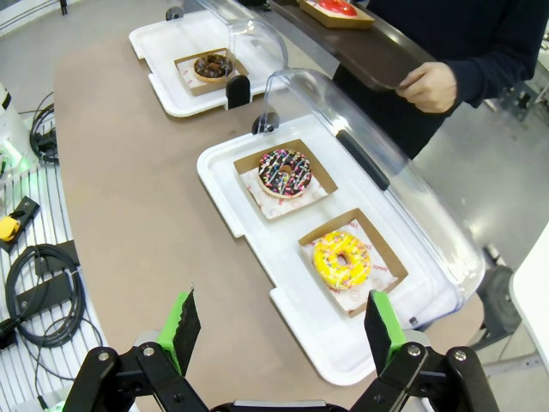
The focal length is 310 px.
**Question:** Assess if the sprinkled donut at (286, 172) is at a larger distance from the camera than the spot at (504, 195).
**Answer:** no

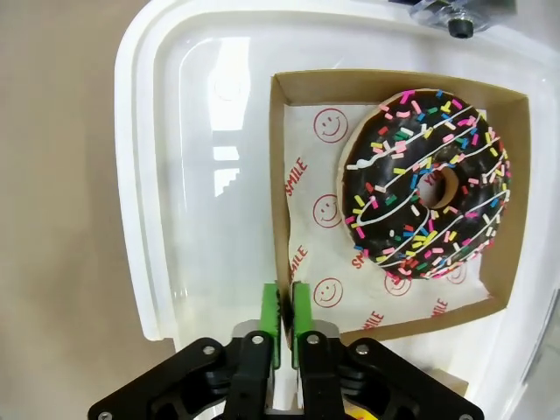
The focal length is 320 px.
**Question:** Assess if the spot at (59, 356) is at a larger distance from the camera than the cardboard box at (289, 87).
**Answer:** yes

